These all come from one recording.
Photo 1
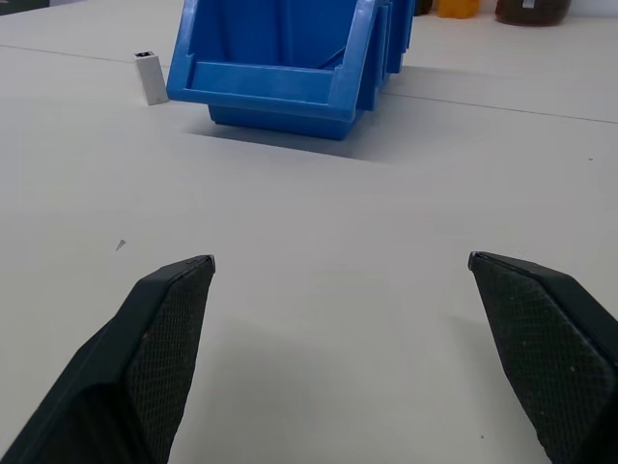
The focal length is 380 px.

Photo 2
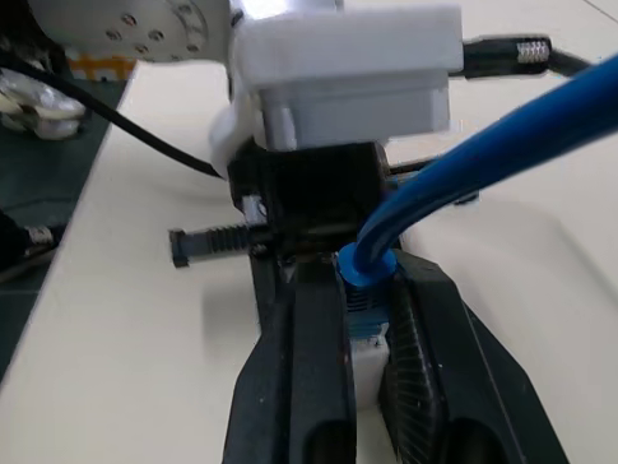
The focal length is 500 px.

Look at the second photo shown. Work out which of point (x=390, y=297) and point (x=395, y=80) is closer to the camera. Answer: Point (x=390, y=297)
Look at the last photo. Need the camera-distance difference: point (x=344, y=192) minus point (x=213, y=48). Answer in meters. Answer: -0.039 metres
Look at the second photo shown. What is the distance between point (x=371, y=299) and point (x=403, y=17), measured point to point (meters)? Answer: 0.061 metres
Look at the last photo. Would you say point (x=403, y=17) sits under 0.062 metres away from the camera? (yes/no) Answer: No
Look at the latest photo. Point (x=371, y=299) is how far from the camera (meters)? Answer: 0.088 metres
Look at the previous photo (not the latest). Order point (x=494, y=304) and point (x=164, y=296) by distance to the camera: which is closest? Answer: Point (x=164, y=296)
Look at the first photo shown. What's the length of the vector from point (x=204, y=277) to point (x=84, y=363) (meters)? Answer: 0.039 metres
